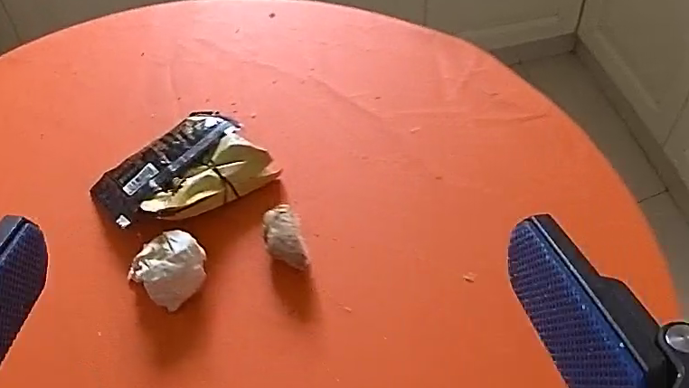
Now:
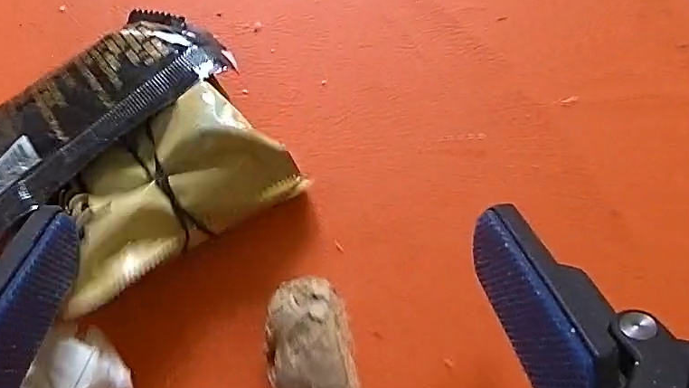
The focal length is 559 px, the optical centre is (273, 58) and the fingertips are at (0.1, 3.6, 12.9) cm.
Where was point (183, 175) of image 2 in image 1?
[224, 165]
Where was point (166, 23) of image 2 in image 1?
[210, 114]
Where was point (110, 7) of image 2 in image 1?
[178, 113]
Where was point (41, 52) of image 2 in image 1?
[149, 132]
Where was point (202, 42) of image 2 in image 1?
[229, 119]
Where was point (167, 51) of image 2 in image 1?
[213, 123]
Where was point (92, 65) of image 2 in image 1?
[179, 132]
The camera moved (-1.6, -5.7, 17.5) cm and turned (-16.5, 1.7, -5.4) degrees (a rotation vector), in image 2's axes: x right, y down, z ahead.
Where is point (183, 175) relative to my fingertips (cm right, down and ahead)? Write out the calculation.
Match in image 1: (224, 165)
Lens distortion: small
Corrected for the turn = (224, 165) rotated by (16.5, -1.7, 5.4) degrees = (206, -3)
Disparity in y = -3 - 175 = -178 px
Pixels from centre = -3 - 58 = -61 px
Depth = (focal length * move down - pixels from centre * move ahead) / disparity = (559 * (-5.7) - (-61) * 17.5) / (-178) = (-3186.3 - (-1067.5)) / (-178) = -2118.8 / (-178) = 11.9 cm
Right of the camera = (x - centre x) * depth / focal length = (183 - 273) * 11.9 / 559 = -1.9 cm
Down from the camera = (y - centre y) * depth / focal length = (175 - 58) * 11.9 / 559 = 2.5 cm
Offset = (right, down, depth) - fingertips = (-1.9, 2.5, 11.9) - (0.1, 3.6, 12.9) = (-2.0, -1.1, -1.0) cm
Between the fingers? maybe
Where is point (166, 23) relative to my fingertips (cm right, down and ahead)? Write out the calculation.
Match in image 1: (210, 114)
Lens distortion: small
Corrected for the turn = (210, 114) rotated by (16.5, -1.7, 5.4) degrees = (195, -55)
Disparity in y = -55 - 23 = -78 px
Pixels from centre = -55 - 58 = -113 px
Depth = (focal length * move down - pixels from centre * move ahead) / disparity = (559 * (-5.7) - (-113) * 17.5) / (-78) = (-3186.3 - (-1977.5)) / (-78) = -1208.8 / (-78) = 15.5 cm
Right of the camera = (x - centre x) * depth / focal length = (166 - 273) * 15.5 / 559 = -3.0 cm
Down from the camera = (y - centre y) * depth / focal length = (23 - 58) * 15.5 / 559 = -1.0 cm
Offset = (right, down, depth) - fingertips = (-3.0, -1.0, 15.5) - (0.1, 3.6, 12.9) = (-3.1, -4.6, 2.6) cm
Between the fingers? no
